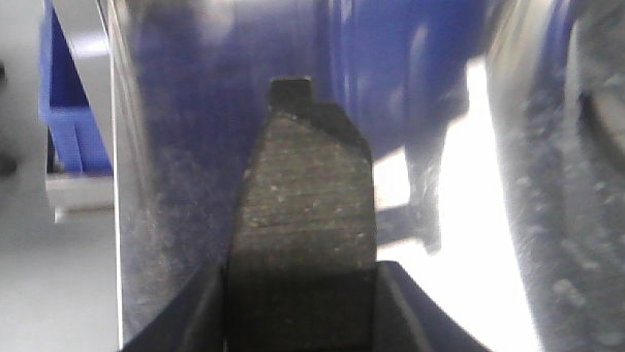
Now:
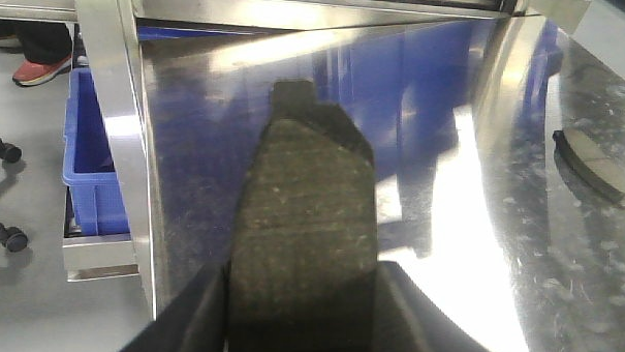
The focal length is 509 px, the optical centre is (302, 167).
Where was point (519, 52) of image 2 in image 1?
out of view
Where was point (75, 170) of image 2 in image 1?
[52, 104]
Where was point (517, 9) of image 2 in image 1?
out of view
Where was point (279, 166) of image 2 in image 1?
moved
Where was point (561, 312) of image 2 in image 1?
[571, 320]
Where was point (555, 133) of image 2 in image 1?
[581, 95]
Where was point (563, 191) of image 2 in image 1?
[585, 169]
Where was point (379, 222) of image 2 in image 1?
[376, 209]
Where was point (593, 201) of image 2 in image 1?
[617, 183]
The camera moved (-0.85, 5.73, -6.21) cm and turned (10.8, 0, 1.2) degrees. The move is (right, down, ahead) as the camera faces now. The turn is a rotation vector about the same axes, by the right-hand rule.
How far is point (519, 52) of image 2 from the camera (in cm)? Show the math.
Match in image 1: out of view, so can't triangulate
Depth ≈ 71.6 cm
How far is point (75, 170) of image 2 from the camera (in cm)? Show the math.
Match in image 1: (52, 104)
Lens distortion: small
Without the rotation = (52, 104) rotated by (-10.8, 0, -1.2) degrees = (53, 206)
Disparity in y = 206 - 170 = 36 px
Pixels from centre = 206 - 167 = 39 px
Depth = (focal length · move down - pixels from centre · move ahead) / disparity = (509 · 5.73 - 39 · (-6.21)) / 36 = (2916.57 - (-242.19)) / 36 = 3158.76 / 36 = 87.7 cm
